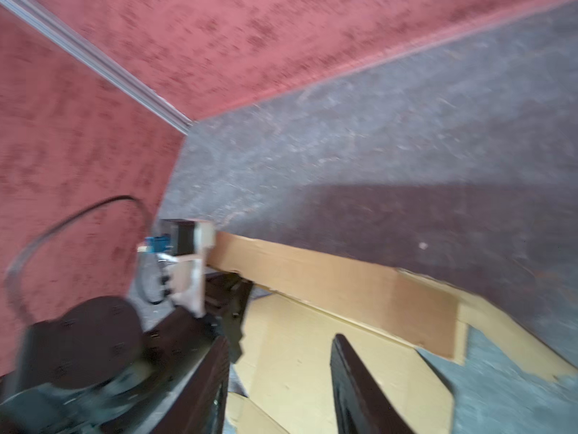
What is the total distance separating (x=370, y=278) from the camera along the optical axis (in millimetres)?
169

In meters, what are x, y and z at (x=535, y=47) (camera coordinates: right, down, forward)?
(0.283, -0.183, 0.291)

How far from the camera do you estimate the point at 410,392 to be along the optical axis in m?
0.255

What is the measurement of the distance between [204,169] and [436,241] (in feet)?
1.690

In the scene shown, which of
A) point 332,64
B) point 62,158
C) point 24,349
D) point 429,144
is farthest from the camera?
point 62,158

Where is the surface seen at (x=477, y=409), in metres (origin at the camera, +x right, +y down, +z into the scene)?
(0.166, 0.159, 0.228)

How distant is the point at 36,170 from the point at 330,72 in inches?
26.26

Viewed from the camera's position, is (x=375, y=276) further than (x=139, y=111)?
No

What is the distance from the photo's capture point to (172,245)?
8.72 inches

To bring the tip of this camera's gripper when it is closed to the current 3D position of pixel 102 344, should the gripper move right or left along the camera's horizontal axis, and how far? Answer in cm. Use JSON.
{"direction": "left", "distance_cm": 11.5}

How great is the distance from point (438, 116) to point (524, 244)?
0.171m

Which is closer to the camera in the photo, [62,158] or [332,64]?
[332,64]

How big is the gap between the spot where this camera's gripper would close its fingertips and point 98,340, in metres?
0.135

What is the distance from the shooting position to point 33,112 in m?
0.504

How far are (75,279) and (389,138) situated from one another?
75.7cm

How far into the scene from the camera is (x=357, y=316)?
0.164m

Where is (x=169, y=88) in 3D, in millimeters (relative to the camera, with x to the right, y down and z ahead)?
(-335, -336, 655)

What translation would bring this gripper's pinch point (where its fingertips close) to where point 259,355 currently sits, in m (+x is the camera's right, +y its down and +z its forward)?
(-0.038, 0.141, 0.263)

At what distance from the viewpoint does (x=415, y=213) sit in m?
0.306

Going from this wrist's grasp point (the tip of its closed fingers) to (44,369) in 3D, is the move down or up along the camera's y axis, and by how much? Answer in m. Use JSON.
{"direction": "down", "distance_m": 0.036}

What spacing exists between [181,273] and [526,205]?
346 millimetres

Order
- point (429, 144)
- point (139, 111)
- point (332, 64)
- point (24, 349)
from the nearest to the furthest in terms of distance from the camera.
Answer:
point (24, 349)
point (429, 144)
point (332, 64)
point (139, 111)

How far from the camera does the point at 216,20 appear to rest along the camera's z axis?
0.428 m

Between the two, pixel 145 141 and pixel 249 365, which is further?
pixel 145 141

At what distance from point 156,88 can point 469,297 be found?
805mm

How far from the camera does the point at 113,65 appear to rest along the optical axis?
59.9 centimetres

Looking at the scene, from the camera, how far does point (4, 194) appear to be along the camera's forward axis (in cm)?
47.7
